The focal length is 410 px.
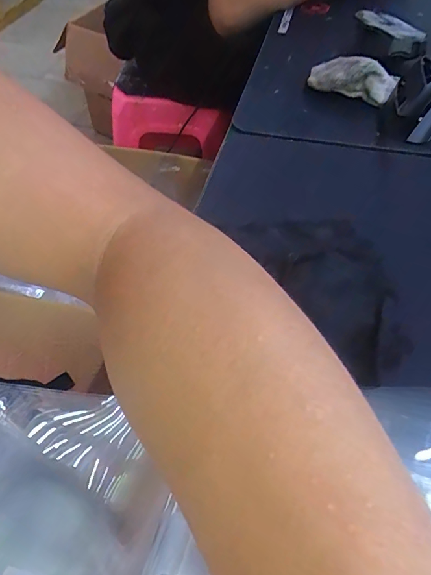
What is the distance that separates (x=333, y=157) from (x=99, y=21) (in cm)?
124.5

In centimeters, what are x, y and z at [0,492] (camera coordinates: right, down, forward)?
(-17.1, 16.3, 32.2)

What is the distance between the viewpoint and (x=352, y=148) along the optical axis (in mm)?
451

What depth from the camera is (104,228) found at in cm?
17.4

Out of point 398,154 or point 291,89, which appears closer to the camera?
point 398,154

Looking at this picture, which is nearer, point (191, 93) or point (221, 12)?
point (221, 12)

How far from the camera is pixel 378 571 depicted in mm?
74

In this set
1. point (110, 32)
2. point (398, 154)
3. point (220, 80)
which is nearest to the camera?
point (398, 154)

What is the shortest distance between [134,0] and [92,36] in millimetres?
731

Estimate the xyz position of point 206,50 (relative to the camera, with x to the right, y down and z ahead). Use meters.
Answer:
(-0.019, -0.481, 0.827)

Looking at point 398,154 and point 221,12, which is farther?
point 221,12

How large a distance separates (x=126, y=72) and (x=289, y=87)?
0.682 meters

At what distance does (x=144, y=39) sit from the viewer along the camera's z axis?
3.050 feet

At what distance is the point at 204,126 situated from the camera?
39.43 inches

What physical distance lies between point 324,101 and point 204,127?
1.716 feet

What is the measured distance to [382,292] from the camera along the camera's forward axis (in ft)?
1.044

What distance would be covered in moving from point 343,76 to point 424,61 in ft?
0.298

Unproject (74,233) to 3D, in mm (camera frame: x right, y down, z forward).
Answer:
(-60, -23, 172)

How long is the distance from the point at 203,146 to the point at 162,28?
27.4 centimetres

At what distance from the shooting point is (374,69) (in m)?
0.517

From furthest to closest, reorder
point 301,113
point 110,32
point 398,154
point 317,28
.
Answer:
1. point 110,32
2. point 317,28
3. point 301,113
4. point 398,154

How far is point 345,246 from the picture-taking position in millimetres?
354

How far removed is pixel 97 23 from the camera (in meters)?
1.354
